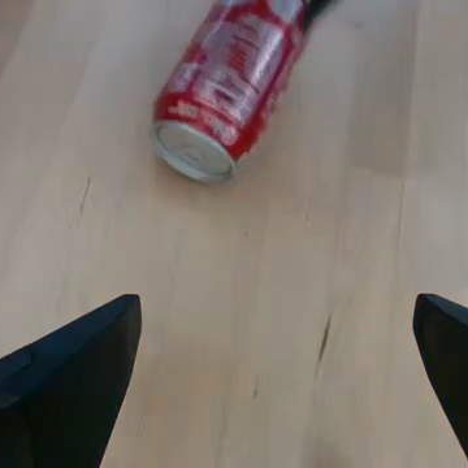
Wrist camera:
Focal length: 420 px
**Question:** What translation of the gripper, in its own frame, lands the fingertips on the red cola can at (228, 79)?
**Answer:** left by 0.014m; up by 0.058m; forward by 0.142m

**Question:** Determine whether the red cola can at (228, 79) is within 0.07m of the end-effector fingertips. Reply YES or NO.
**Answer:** NO

